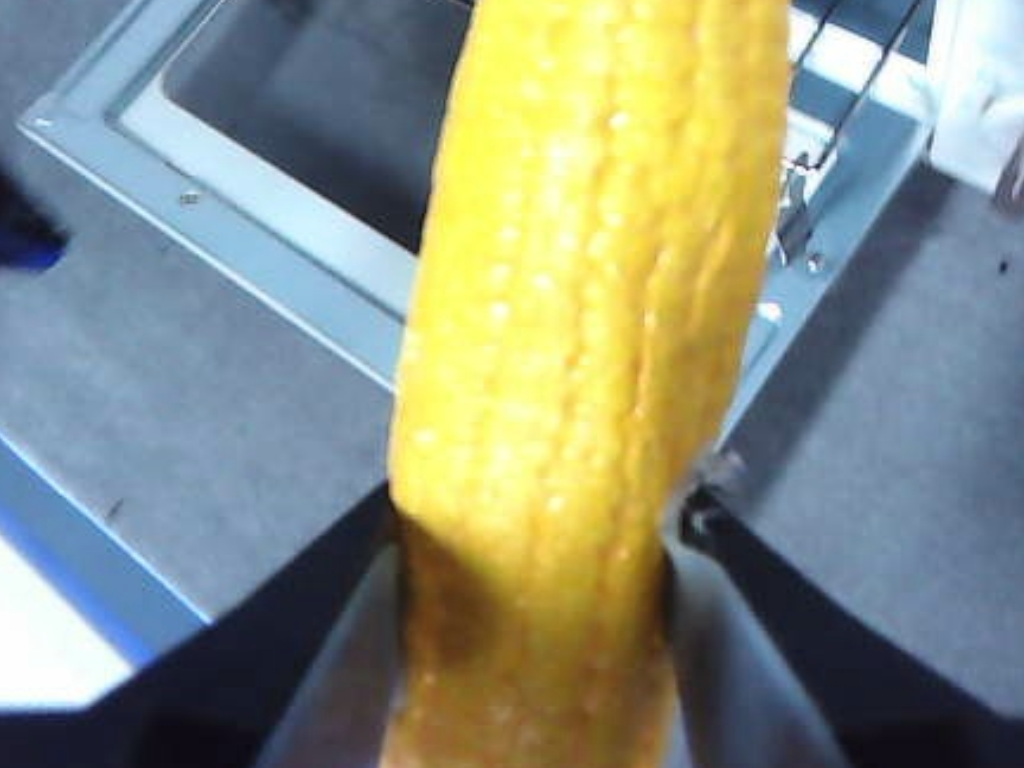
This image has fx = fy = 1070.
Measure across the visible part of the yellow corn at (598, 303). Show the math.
Actual size: about 3.7 cm
Endpoints: (418, 267), (748, 333)
Apparent size = sqrt((748 - 418)^2 + (333 - 267)^2) = 337 px
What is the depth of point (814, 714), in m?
0.081
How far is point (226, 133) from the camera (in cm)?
44.8
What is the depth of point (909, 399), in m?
0.355
